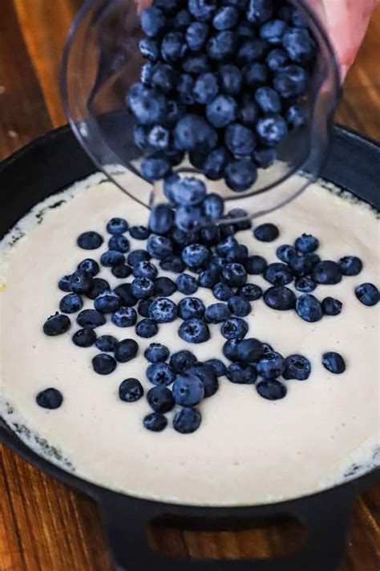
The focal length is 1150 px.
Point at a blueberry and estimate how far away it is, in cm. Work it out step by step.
Pixel: (195, 134)
Endpoints: (174, 129), (217, 141)
Apparent span = sqrt((217 - 174)^2 + (141 - 129)^2) = 45 px
Real span ≈ 1.8 cm
Depth = focal length * real span / apparent span = 1150 * 1.8 / 45 = 46.0 cm
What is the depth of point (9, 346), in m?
0.546
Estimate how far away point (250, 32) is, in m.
0.482
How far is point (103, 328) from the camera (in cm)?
55.0
